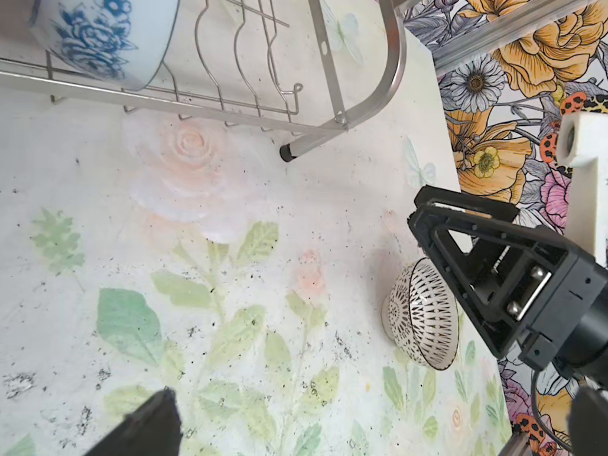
The scene depth at the spot at column 286, row 140 is 40.6 centimeters.
Seen from the camera, of the spot at column 76, row 388 and the spot at column 517, row 454 the further one is the spot at column 517, row 454.
The segment joining the spot at column 239, row 208 and the spot at column 286, row 140 has a length of 9.5 centimeters.
